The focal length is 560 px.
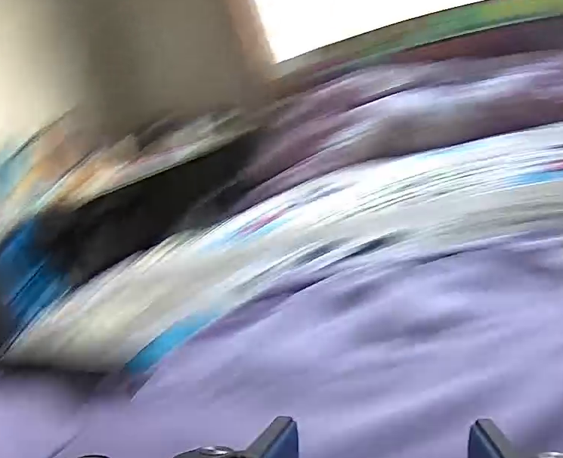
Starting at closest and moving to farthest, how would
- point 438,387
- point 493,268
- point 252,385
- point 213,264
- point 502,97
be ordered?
point 438,387 → point 252,385 → point 493,268 → point 213,264 → point 502,97

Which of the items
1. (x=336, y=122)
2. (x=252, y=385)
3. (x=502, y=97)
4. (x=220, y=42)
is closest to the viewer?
(x=252, y=385)

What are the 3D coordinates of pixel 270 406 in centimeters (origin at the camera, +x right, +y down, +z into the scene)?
(-0.9, 11.6, 36.1)

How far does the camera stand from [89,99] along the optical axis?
2.361 meters

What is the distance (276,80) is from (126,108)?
31.11 inches

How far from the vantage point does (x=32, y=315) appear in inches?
57.64

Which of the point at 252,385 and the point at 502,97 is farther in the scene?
the point at 502,97

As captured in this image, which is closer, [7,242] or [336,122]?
[7,242]

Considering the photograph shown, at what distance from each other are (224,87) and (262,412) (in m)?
2.068

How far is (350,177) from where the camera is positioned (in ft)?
4.680

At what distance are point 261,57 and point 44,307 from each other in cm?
124.9

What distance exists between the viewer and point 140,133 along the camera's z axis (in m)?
2.561

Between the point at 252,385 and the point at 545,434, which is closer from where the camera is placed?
the point at 545,434

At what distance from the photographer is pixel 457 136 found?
4.901ft

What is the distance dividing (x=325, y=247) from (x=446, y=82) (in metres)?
1.110

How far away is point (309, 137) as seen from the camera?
184.2 cm

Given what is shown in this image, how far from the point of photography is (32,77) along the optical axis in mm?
2132

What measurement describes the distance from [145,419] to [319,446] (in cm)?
15.6

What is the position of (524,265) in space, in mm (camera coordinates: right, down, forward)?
(210, 29, 458)

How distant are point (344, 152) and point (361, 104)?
8.63 inches

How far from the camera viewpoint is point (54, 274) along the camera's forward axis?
1.611 metres

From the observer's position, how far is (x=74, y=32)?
7.659ft

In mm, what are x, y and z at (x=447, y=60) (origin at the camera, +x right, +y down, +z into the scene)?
(543, -587, 1807)
